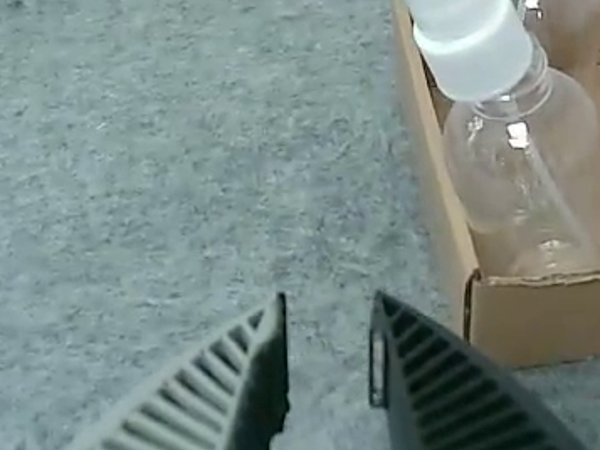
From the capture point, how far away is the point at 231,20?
447 millimetres

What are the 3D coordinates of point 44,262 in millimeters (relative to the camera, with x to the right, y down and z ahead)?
(-105, 15, 325)

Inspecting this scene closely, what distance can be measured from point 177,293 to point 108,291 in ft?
0.092

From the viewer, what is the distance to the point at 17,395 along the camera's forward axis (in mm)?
283

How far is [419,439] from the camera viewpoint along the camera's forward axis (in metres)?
0.094

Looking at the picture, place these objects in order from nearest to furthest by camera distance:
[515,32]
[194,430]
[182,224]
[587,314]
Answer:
[194,430] → [515,32] → [587,314] → [182,224]

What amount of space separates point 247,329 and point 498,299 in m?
0.126

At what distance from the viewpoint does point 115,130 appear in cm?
38.4

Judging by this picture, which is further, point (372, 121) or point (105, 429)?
point (372, 121)

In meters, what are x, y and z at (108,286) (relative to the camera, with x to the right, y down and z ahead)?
(-0.076, 0.024, 0.311)

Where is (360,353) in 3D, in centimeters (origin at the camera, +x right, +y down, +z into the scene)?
(2.1, 4.5, 26.9)

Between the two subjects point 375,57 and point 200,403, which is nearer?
point 200,403

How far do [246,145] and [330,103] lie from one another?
0.161 feet

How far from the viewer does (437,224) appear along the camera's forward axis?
26.5 centimetres

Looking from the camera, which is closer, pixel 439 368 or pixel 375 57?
pixel 439 368

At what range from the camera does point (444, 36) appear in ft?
0.509

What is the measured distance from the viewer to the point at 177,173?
0.354 metres

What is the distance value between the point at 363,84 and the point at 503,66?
0.225 m

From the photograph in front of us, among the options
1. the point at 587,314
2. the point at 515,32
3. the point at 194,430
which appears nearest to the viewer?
the point at 194,430

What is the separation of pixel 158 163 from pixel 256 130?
0.049 m

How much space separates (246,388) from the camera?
0.344ft

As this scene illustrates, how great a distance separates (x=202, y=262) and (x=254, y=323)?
0.192m

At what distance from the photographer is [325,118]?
0.368m
